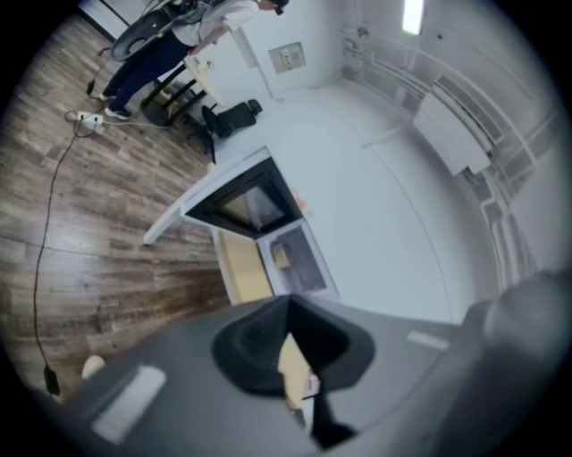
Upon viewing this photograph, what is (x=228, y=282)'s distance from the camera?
0.376 meters

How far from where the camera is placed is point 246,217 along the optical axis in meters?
0.398

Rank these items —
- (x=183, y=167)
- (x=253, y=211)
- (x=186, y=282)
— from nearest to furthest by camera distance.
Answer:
1. (x=253, y=211)
2. (x=186, y=282)
3. (x=183, y=167)

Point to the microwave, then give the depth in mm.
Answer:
[291,260], 534 mm

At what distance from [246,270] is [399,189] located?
1.678 metres

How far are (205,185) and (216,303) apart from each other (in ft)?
3.740

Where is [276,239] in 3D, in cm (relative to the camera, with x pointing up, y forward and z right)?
(-4.9, 57.3, -4.7)

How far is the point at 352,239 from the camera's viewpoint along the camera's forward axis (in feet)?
3.974

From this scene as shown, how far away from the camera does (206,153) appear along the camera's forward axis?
1.816 meters

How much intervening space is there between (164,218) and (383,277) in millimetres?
1708

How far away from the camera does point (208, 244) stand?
1.228m

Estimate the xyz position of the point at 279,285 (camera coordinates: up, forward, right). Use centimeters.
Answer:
(-22.5, 50.6, -3.2)

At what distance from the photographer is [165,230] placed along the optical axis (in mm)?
825

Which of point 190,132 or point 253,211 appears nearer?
point 253,211

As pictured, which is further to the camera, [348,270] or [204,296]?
[348,270]

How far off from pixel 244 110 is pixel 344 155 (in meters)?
1.782

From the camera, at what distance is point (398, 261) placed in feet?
3.480

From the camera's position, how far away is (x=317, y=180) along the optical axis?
142.9 cm
